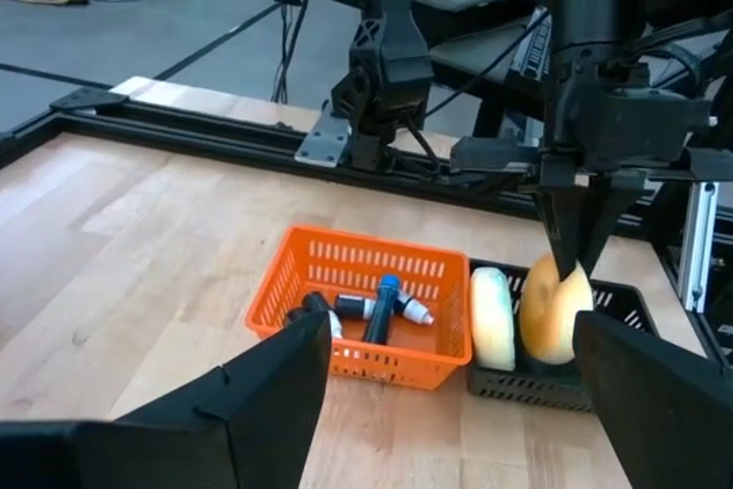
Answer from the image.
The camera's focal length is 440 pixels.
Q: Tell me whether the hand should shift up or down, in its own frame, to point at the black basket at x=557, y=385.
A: down
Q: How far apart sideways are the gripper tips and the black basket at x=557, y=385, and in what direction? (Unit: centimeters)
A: right: 9.3 cm
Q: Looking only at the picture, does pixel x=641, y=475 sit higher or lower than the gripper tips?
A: lower
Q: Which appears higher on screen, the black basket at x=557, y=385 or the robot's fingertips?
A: the robot's fingertips
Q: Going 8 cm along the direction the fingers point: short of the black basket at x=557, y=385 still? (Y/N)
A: Y
